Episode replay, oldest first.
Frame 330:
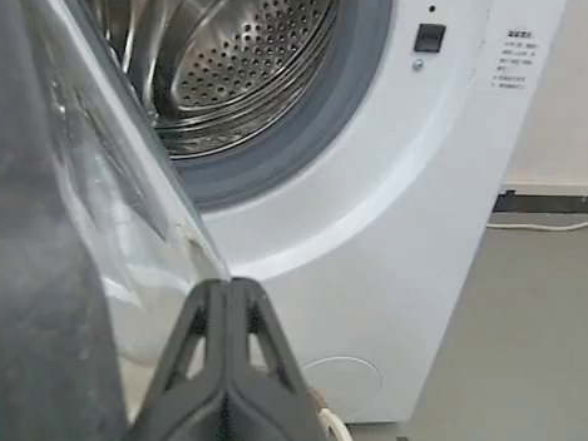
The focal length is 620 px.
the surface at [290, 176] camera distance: 21.8 inches
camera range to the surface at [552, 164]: 48.7 inches
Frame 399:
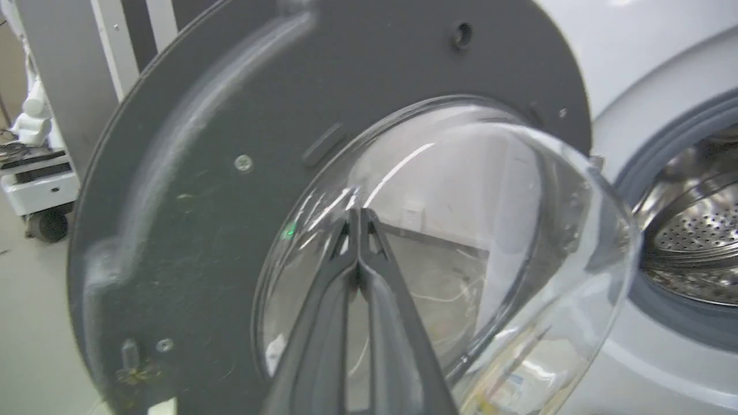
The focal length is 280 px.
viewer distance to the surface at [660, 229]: 13.2 inches
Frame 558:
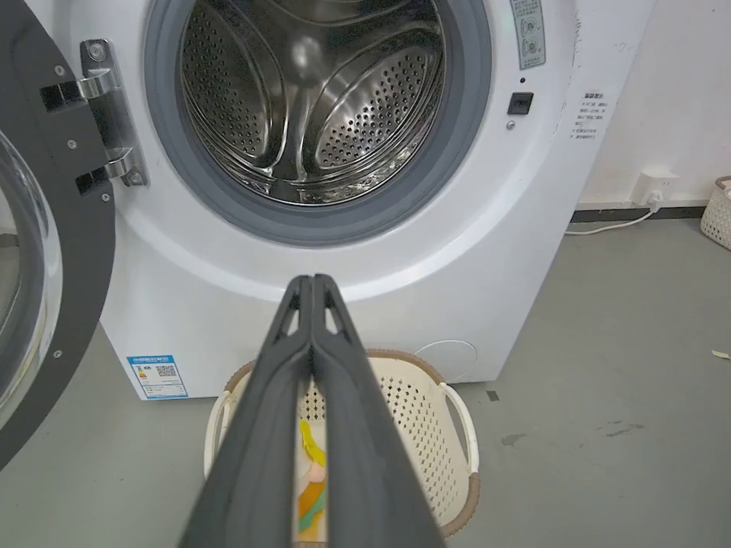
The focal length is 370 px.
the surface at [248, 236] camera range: 17.3 inches
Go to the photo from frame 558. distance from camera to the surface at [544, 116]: 15.9 inches
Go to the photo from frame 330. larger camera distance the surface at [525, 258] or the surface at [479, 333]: The surface at [525, 258]
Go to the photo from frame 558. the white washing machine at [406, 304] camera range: 20.5 inches
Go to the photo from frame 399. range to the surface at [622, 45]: 11.3 inches
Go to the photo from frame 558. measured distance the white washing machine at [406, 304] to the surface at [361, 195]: 6.4 inches
